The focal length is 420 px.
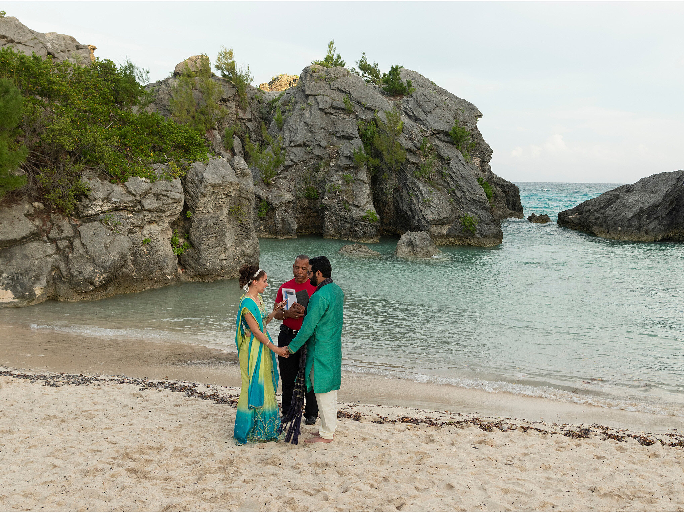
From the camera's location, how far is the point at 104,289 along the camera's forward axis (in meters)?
13.7

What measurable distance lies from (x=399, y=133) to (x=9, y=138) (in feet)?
86.0

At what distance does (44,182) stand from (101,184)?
61.2 inches

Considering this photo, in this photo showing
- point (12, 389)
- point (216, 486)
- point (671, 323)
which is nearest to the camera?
point (216, 486)

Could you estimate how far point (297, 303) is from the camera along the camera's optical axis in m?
4.91

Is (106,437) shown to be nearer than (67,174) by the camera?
Yes

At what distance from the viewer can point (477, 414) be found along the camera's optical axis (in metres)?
6.55

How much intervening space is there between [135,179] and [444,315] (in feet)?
37.2

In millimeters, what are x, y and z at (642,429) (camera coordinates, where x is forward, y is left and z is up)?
(6325, -4396, -2532)

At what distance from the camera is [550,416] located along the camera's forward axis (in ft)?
21.8

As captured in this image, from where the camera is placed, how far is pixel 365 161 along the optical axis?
110 ft

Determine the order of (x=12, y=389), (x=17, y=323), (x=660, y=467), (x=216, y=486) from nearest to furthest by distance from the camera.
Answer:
(x=216, y=486), (x=660, y=467), (x=12, y=389), (x=17, y=323)

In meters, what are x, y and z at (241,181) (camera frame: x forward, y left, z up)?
(18.53, 4.40, 3.29)

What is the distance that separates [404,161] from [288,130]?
10226 millimetres

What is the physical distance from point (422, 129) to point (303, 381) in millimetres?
32664

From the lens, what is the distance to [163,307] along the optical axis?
12.9 meters

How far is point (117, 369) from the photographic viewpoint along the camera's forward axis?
788 cm

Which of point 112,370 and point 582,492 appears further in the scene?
point 112,370

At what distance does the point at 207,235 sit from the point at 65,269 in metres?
5.19

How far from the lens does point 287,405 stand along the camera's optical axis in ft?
17.4

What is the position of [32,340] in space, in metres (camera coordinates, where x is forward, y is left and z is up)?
(9.21, 6.84, -1.86)

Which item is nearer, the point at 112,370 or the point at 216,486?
the point at 216,486

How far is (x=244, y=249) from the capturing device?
60.6 feet
